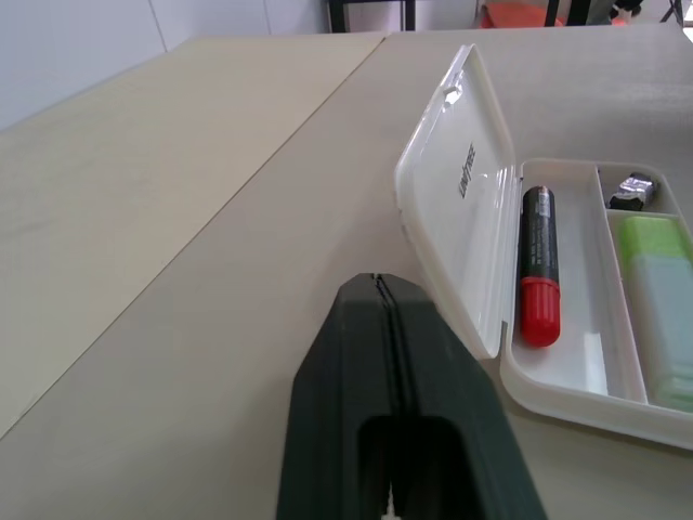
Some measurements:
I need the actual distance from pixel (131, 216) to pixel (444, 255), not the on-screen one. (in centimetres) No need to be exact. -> 24 centimetres
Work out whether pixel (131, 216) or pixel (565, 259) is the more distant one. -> pixel (131, 216)
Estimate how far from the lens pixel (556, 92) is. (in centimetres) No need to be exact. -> 40 centimetres
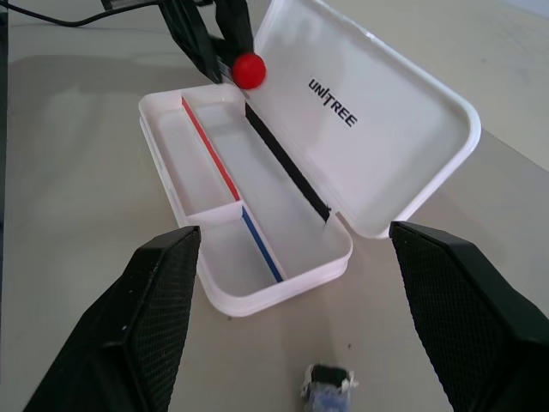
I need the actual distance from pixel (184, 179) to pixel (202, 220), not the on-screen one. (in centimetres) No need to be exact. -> 5 centimetres
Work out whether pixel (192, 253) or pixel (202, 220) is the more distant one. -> pixel (202, 220)
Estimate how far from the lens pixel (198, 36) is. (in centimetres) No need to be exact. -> 20 centimetres
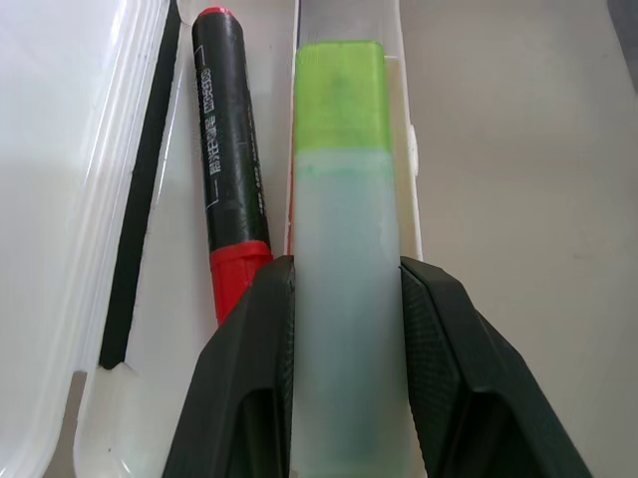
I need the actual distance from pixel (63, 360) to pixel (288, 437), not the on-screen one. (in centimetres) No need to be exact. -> 7 centimetres
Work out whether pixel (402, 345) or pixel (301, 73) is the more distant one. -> pixel (301, 73)
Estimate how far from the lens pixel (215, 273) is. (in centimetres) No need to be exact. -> 11 centimetres
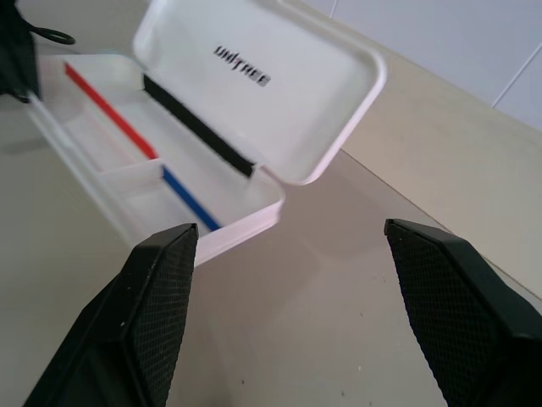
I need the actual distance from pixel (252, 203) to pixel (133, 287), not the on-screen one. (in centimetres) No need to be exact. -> 16 centimetres
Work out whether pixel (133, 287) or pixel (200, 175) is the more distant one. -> pixel (200, 175)
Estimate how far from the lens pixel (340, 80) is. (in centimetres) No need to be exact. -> 20 centimetres
